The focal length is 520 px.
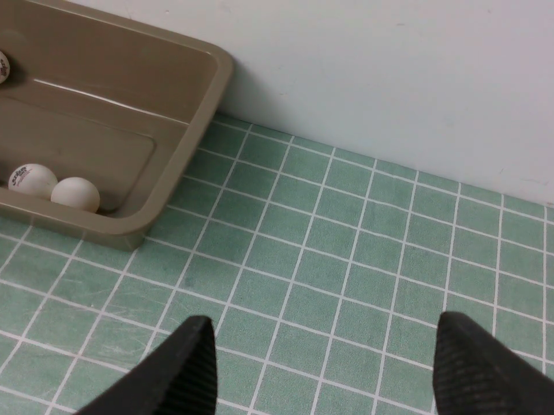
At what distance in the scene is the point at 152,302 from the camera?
0.465 m

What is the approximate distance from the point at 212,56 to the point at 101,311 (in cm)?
25.8

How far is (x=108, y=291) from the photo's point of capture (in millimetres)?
467

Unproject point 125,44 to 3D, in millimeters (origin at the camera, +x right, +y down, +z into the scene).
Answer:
(-150, -162, 535)

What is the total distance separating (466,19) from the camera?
43.3 centimetres

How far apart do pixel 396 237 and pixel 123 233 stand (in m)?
0.272

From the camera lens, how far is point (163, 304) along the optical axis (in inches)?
18.31

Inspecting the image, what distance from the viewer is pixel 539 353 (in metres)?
0.475

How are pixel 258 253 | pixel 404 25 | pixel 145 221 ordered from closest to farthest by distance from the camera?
pixel 145 221 → pixel 404 25 → pixel 258 253

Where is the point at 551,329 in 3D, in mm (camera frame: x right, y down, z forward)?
(265, 118, 489)

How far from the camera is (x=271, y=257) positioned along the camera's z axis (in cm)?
50.3

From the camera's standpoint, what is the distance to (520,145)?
52.1 centimetres

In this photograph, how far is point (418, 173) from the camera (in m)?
0.585

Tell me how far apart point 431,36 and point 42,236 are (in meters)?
0.391

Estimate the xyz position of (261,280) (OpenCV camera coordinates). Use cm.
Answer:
(-1.4, 6.9, 48.8)

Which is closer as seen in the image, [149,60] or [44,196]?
[44,196]

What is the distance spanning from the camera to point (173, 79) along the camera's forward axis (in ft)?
1.806

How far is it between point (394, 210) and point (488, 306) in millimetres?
135

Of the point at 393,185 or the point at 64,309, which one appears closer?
the point at 64,309

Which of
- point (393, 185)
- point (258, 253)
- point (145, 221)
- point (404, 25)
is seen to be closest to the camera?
point (145, 221)

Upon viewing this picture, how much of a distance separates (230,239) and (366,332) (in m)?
0.156

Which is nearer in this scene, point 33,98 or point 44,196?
point 44,196

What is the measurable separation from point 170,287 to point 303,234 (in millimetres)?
138
